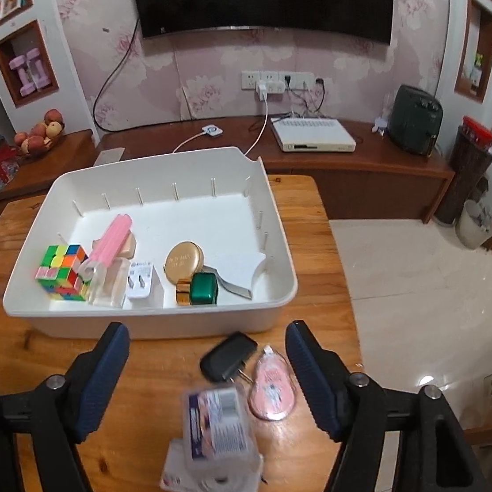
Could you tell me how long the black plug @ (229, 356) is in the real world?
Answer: Roughly 6.1cm.
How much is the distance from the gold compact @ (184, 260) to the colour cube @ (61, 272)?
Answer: About 15.1cm.
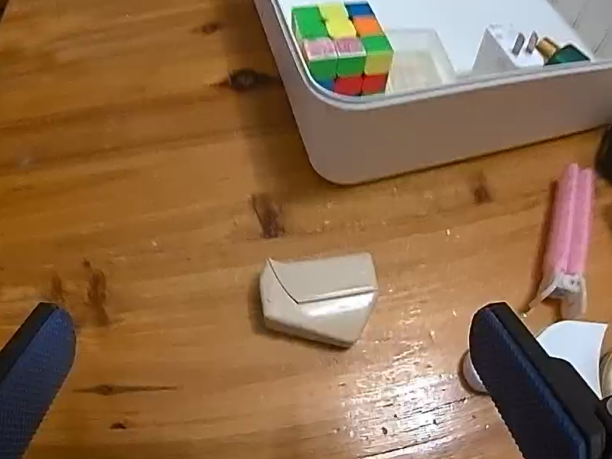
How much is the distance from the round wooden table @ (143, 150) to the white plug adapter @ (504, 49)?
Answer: About 24.7cm.
